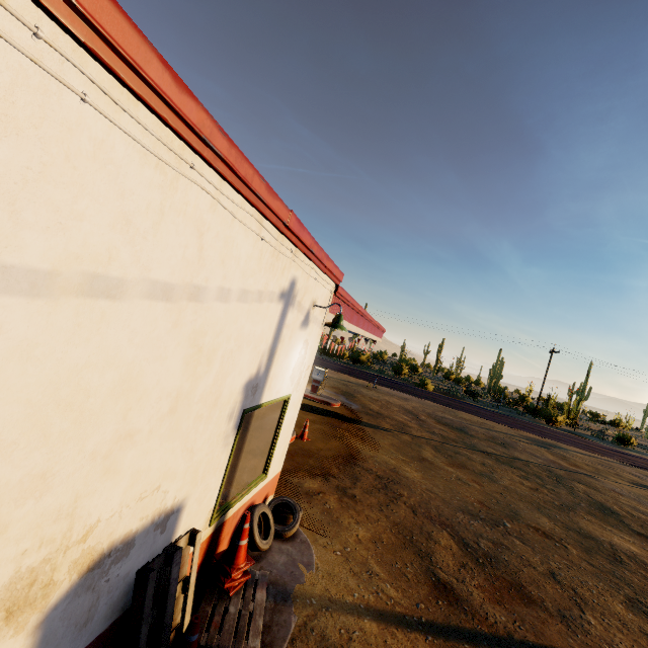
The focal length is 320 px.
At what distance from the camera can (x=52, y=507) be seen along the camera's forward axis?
2.04m

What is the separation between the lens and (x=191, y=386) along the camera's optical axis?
10.0ft

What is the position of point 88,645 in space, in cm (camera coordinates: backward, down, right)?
(-270, 268, -196)

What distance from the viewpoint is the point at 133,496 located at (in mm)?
2709

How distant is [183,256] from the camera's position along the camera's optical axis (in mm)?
2496

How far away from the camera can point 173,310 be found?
101 inches

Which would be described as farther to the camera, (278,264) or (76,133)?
(278,264)

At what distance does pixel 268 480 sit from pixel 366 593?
2375mm

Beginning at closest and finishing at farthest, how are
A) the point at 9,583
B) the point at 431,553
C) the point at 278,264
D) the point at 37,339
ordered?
1. the point at 37,339
2. the point at 9,583
3. the point at 278,264
4. the point at 431,553

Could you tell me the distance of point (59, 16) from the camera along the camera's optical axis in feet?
4.49

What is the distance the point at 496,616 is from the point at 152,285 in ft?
24.3

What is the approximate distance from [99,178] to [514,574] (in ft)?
31.2

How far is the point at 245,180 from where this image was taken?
2812 mm

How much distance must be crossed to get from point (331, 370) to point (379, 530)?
21631 millimetres

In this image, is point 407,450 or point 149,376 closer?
point 149,376

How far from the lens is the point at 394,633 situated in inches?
180

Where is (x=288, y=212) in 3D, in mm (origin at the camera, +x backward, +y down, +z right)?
(-3703, -1279, -411)

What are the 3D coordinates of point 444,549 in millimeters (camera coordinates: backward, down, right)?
(-7023, 4883, 2623)

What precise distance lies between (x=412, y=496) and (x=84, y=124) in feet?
33.5

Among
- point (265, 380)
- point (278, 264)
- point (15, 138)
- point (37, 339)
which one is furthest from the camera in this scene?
point (265, 380)

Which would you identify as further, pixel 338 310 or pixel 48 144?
pixel 338 310

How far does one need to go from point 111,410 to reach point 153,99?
200 centimetres

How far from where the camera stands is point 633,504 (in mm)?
13664
